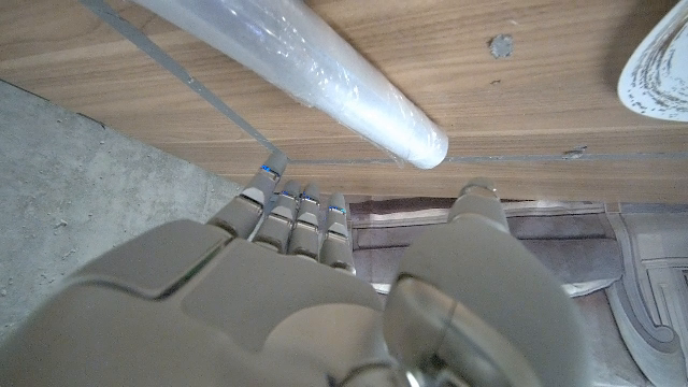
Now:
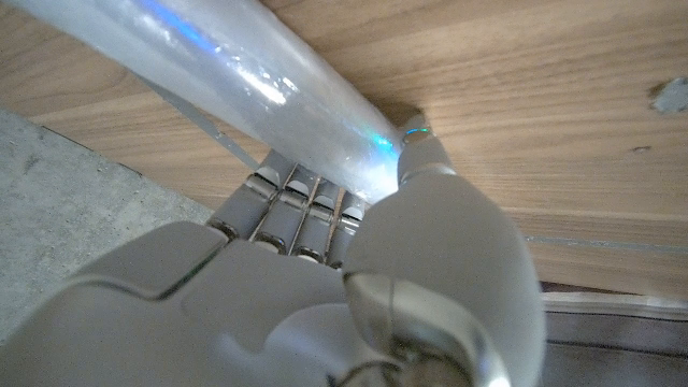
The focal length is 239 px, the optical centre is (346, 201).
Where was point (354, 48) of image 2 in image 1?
out of view
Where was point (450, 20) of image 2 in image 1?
out of view
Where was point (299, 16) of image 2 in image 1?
out of view
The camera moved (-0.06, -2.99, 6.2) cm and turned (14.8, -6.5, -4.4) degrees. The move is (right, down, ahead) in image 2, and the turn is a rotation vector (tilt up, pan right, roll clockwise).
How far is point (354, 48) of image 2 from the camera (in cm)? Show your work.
Match in image 1: out of view, so can't triangulate
Estimated depth: about 9.1 cm
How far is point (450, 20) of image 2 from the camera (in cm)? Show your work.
Match in image 1: out of view, so can't triangulate
Estimated depth: about 7.8 cm
